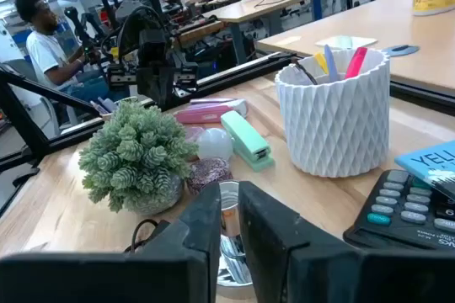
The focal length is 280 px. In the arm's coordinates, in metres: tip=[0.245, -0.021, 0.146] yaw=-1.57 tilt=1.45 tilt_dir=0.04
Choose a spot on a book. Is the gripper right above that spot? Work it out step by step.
Book: at (440, 164)
Going straight down, the gripper lands: below the image
Error right in the image ≈ 0.177 m
Error up in the image ≈ 0.130 m
Image right, in the arm's axes = (cos(yaw), sin(yaw)) = (cos(-1.57), sin(-1.57)) = (0.001, -1.000)
Image up, in the arm's axes = (-sin(yaw), cos(yaw)) = (1.000, 0.001)
Move = error right × image right + error up × image up = 0.177 × (0.001, -1.000) + 0.130 × (1.000, 0.001) = (0.130, -0.177) m
New position = tip + move = (0.245, -0.021) + (0.130, -0.177) = (0.375, -0.198) m
Distance to move = √(0.130² + (-0.177)²) = 0.220 m
Lined up (within 0.02 m)? 0.220 ≥ 0.02, so no
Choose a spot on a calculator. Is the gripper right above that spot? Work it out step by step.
Calculator: at (410, 219)
Going straight down, the gripper lands: below the image
Error right in the image ≈ 0.121 m
Error up in the image ≈ 0.081 m
Image right, in the arm's axes = (cos(yaw), sin(yaw)) = (cos(-1.57), sin(-1.57)) = (0.001, -1.000)
Image up, in the arm's axes = (-sin(yaw), cos(yaw)) = (1.000, 0.001)
Move = error right × image right + error up × image up = 0.121 × (0.001, -1.000) + 0.081 × (1.000, 0.001) = (0.081, -0.121) m
New position = tip + move = (0.245, -0.021) + (0.081, -0.121) = (0.326, -0.142) m
Distance to move = √(0.081² + (-0.121)²) = 0.146 m
Lined up (within 0.02 m)? 0.146 ≥ 0.02, so no
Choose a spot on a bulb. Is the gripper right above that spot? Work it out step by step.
Bulb: at (214, 141)
Going straight down, the gripper lands: below the image
Error right in the image ≈ -0.032 m
Error up in the image ≈ 0.265 m
Image right, in the arm's axes = (cos(yaw), sin(yaw)) = (cos(-1.57), sin(-1.57)) = (0.001, -1.000)
Image up, in the arm's axes = (-sin(yaw), cos(yaw)) = (1.000, 0.001)
Move = error right × image right + error up × image up = -0.032 × (0.001, -1.000) + 0.265 × (1.000, 0.001) = (0.265, 0.032) m
New position = tip + move = (0.245, -0.021) + (0.265, 0.032) = (0.510, 0.011) m
Distance to move = √(0.265² + 0.032²) = 0.267 m
Lined up (within 0.02 m)? 0.267 ≥ 0.02, so no
